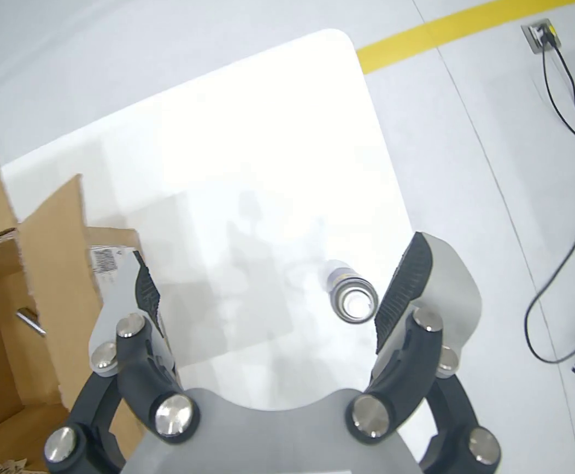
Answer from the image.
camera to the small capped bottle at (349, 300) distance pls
around 9.3 inches
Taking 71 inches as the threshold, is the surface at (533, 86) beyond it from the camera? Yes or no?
no
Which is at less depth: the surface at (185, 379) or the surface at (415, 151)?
the surface at (185, 379)
